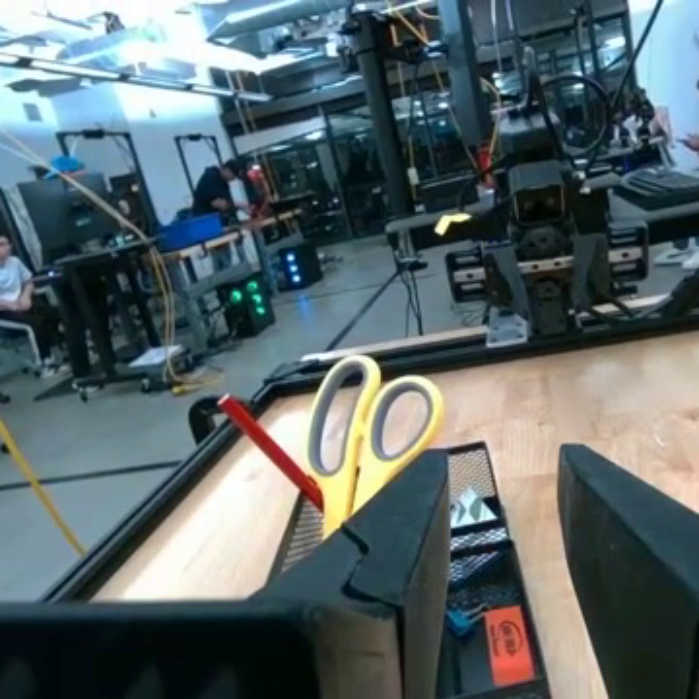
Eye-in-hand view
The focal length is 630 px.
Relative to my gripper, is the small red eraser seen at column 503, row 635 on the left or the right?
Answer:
It's right for the small red eraser seen at column 503, row 635.
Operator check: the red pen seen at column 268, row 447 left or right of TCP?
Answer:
Hmm, left.
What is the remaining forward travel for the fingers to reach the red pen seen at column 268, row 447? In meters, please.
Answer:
0.18 m ahead.
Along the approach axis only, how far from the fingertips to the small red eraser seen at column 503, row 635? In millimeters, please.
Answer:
Approximately 160 mm.
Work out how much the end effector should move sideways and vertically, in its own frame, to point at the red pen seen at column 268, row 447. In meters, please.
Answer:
Aligning the claw with the red pen seen at column 268, row 447 in the gripper frame takes 0.09 m to the left and 0.09 m down.
